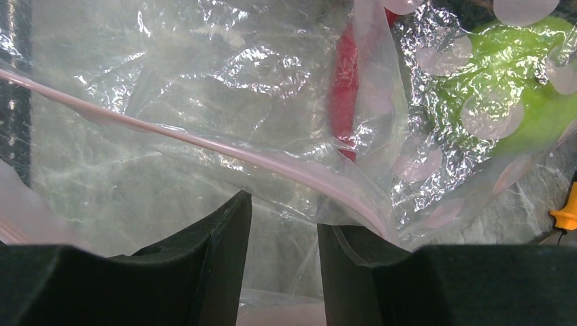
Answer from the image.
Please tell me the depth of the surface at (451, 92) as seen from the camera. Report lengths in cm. About 14.6 cm
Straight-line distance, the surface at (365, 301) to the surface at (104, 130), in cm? About 20.1 cm
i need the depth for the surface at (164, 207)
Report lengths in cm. About 19.6 cm
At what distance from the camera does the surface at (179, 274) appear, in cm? About 5.8 cm
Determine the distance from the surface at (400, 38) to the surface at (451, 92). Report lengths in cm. About 3.8 cm
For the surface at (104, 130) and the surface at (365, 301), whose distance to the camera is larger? The surface at (104, 130)
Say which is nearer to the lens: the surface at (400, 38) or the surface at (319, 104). The surface at (400, 38)
